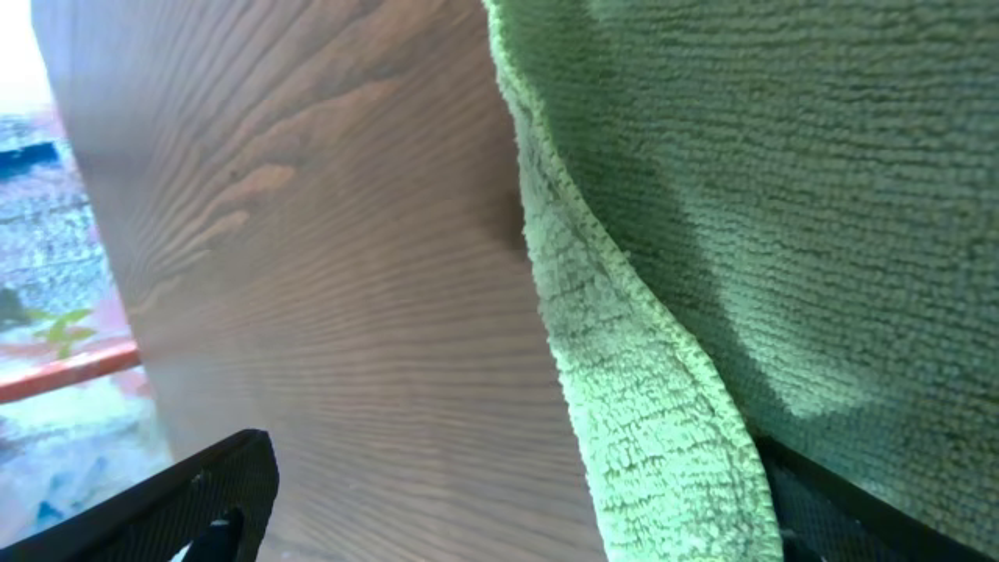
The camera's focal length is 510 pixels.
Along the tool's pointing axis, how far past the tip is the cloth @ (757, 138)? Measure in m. 0.010 m
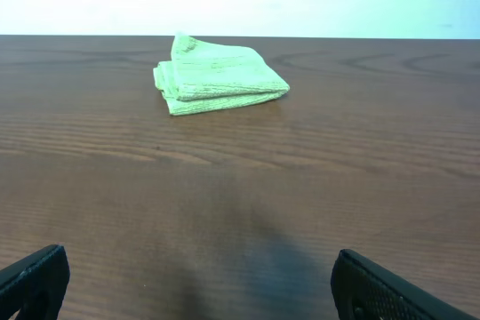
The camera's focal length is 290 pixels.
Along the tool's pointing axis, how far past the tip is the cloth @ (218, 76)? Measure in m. 0.313 m
